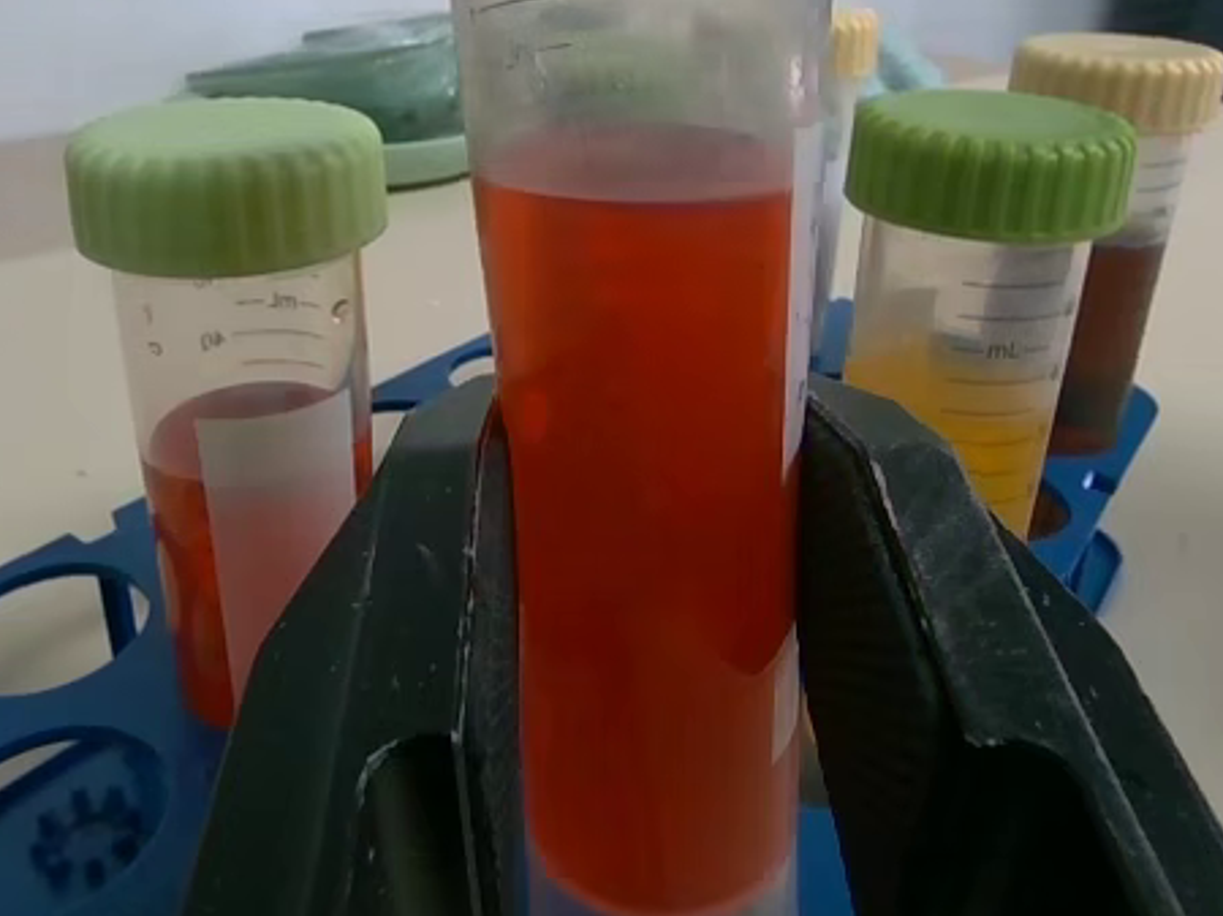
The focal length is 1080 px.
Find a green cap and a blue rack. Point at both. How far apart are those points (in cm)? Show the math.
Green cap: at (971, 164), depth ≈ 12.4 cm
Blue rack: at (66, 871), depth ≈ 13.8 cm
Difference across the image ≈ 14.3 cm
Depth difference = 13.8 − 12.4 = 1.4 cm
Distance = √(difference across the image² + depth difference²) = √(14.3² + 1.4²) = 14.4 cm
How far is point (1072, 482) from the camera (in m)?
0.194
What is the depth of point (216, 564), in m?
0.129
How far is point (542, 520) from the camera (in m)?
0.084
